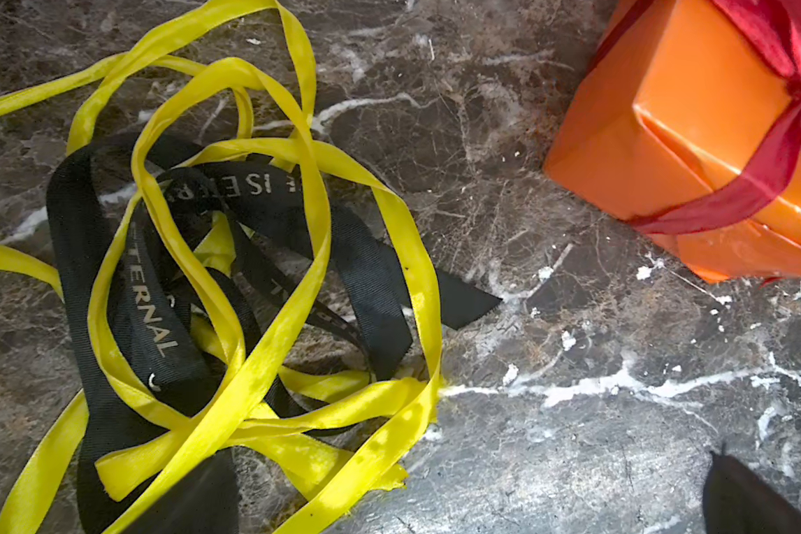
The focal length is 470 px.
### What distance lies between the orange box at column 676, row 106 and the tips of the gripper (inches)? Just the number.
6.0

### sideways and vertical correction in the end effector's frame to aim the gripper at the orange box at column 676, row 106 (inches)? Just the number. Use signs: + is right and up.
3.3, 1.6

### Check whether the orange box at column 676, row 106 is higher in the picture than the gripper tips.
yes

